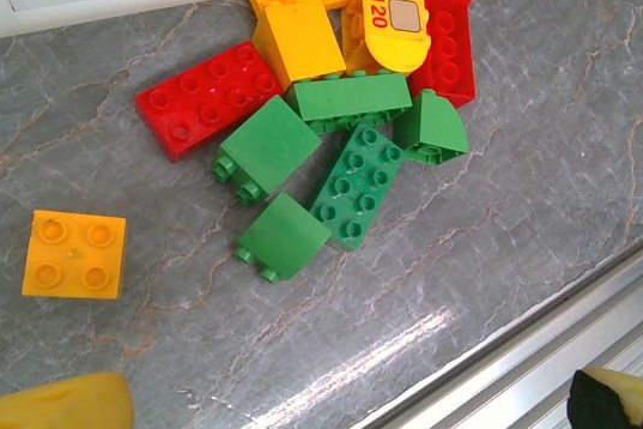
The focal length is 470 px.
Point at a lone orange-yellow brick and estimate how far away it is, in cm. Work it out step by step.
Pixel: (74, 252)
Edges: (71, 297), (78, 213)
Size in pixels = sqrt((78 - 71)**2 + (297 - 213)**2) = 84 px
Real size ~ 3.1 cm
Depth = focal length * real size / size in pixels = 470 * 3.1 / 84 = 17.3 cm
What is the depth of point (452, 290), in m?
0.282
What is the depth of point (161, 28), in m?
0.237
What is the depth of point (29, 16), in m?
0.186
